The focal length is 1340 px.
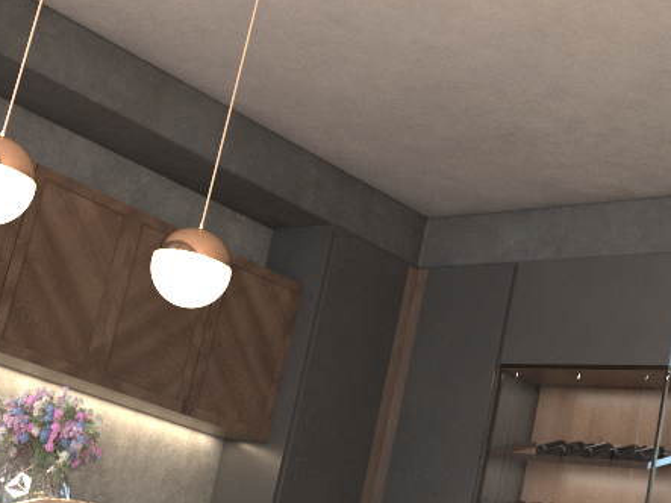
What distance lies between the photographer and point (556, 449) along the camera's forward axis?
6.49m

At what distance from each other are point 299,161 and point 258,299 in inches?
29.4

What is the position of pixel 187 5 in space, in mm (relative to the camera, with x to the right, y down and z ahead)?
(-621, -1027, 5651)

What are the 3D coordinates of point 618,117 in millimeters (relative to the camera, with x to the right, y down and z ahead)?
(1222, -576, 5794)

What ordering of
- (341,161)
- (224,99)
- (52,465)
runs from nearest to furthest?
(52,465)
(224,99)
(341,161)

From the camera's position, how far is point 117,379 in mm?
6283

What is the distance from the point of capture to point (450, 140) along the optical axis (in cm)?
646

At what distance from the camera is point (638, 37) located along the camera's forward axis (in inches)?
200

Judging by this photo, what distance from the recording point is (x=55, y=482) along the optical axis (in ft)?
11.5

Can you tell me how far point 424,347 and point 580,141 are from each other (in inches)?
66.0

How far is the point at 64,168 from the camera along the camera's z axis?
655 cm

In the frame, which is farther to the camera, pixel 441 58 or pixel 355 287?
pixel 355 287

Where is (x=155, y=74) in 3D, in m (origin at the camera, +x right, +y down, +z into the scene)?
(-0.85, -0.83, 6.36)

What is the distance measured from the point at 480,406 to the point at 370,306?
2.77 feet

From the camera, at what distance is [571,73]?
5486 mm

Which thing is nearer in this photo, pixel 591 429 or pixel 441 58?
pixel 441 58

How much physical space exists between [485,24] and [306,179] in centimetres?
198

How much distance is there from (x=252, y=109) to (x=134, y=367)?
1.39 metres

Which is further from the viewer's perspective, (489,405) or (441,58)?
(489,405)

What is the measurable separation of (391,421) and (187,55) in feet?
7.74

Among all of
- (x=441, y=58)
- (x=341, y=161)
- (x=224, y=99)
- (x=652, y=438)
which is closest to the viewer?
(x=441, y=58)

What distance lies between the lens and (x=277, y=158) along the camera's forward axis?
6872mm

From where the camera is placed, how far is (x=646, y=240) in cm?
654
